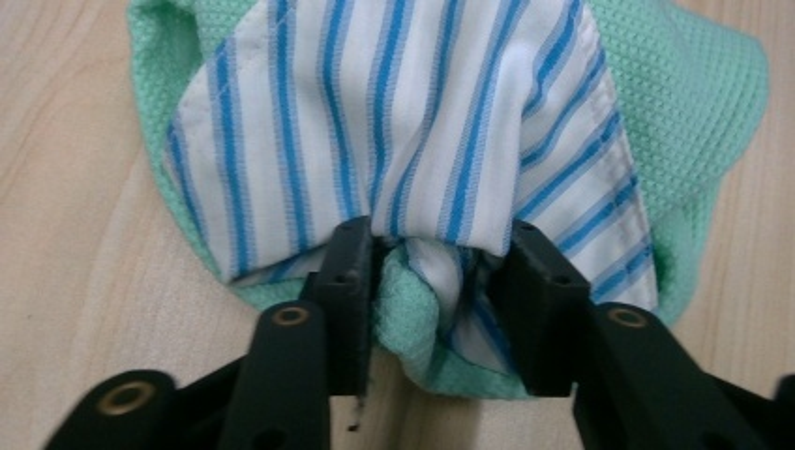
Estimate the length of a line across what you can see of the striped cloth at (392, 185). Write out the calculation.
True size ~ 10.7 cm
Opposite edges: (175, 185), (636, 185)
Apparent size = 636 - 175 = 461 px
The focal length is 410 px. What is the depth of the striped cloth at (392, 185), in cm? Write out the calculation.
Depth = focal length * true size / apparent size = 410 * 10.7 / 461 = 9.5 cm
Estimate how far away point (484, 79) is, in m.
0.09
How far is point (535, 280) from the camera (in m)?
0.07
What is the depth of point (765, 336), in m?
0.12
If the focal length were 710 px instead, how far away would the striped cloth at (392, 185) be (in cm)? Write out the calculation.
Depth = focal length * true size / apparent size = 710 * 10.7 / 461 = 16.5 cm
